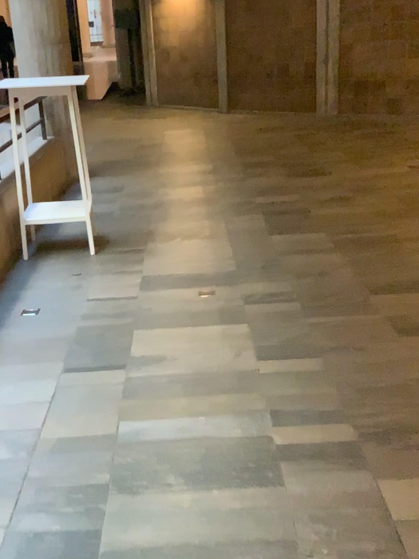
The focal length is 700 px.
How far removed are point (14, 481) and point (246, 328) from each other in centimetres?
150

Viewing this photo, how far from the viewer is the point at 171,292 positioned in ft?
13.4

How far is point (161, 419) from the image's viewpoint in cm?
283

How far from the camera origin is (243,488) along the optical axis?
94.6 inches

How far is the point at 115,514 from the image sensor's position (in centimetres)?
230

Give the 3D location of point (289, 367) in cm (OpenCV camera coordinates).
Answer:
(36, 40, 319)

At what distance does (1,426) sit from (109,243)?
232 centimetres

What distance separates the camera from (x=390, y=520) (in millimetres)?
2221

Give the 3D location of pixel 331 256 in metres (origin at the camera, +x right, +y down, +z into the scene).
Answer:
(0.79, -0.15, 4.53)

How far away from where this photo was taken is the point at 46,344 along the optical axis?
3.52 meters

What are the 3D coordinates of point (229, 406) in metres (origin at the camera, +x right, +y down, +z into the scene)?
(0.08, 0.52, 2.90)

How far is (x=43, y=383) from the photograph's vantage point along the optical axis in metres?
3.13

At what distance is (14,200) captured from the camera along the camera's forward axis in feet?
15.3

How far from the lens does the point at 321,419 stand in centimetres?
278
